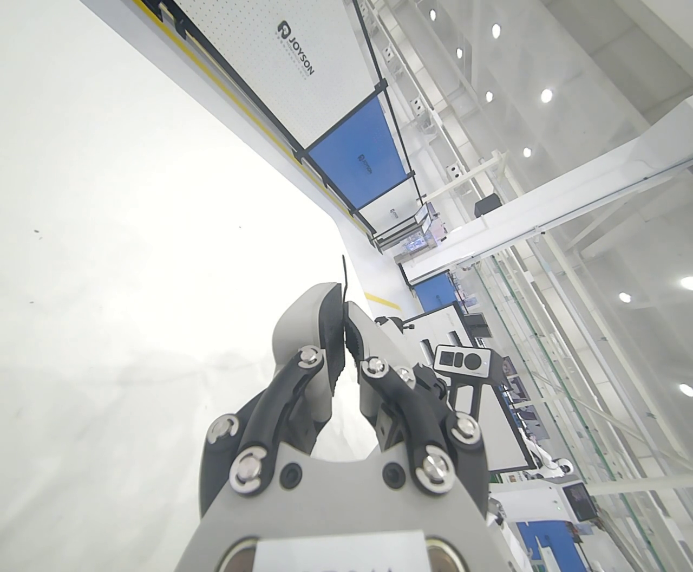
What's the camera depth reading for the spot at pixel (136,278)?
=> ~0.2m
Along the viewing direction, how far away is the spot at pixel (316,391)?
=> ~0.1m
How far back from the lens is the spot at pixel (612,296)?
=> ~3.5m
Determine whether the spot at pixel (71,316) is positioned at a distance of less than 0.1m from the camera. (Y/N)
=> N
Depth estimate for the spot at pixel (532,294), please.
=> ~4.3m
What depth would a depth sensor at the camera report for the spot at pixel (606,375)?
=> ~3.7m
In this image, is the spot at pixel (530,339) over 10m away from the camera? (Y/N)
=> N
